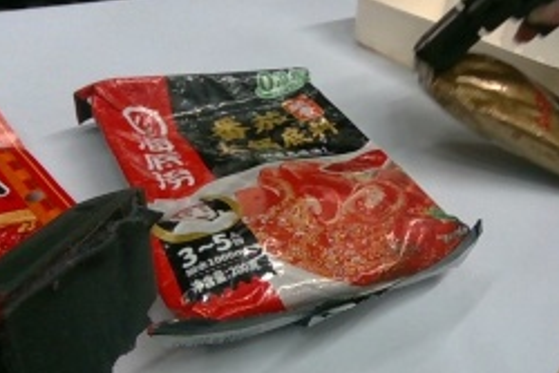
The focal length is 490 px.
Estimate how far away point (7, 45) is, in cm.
36.8
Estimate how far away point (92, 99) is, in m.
0.266
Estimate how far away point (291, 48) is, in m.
0.460
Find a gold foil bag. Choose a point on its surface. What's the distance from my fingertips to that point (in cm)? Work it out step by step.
Where the fingertips would meet: at (383, 224), depth ≈ 11.4 cm
Gold foil bag: at (508, 108), depth ≈ 31.2 cm
Ahead = object depth - fingertip depth = 31.2 - 11.4 = 19.8 cm
Right of the fingertips ≈ 9.7 cm
Down from the fingertips ≈ -6.2 cm
Distance = √(ahead² + right² + down²) = √(19.8² + 9.7² + (-6.2)²) = 22.9 cm
